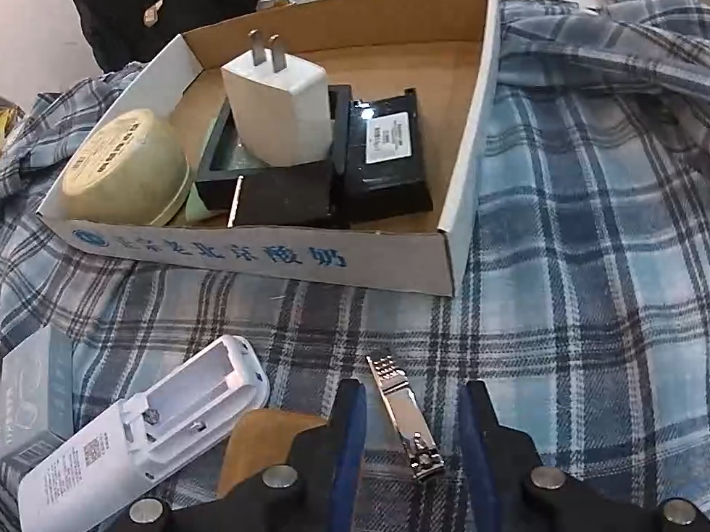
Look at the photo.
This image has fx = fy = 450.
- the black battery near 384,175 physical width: 0.033 m
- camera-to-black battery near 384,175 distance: 0.177 m
